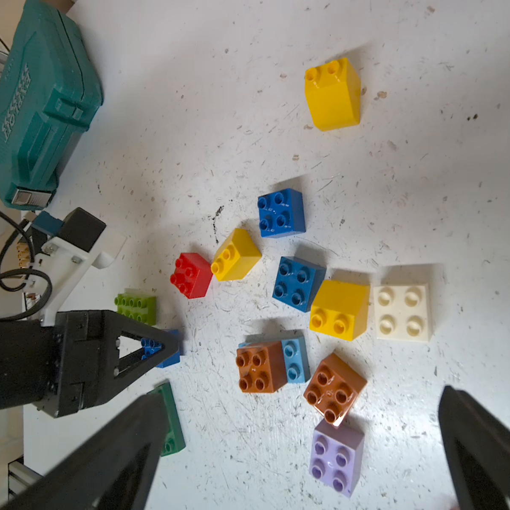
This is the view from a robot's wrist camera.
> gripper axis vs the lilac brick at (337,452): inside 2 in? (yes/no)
no
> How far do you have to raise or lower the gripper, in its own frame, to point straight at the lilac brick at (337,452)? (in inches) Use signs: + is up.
-4.4
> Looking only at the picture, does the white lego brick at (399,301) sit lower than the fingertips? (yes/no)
no
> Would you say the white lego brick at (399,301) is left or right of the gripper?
right
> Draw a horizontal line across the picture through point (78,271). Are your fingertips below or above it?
below
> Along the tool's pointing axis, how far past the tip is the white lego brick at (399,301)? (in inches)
3.3
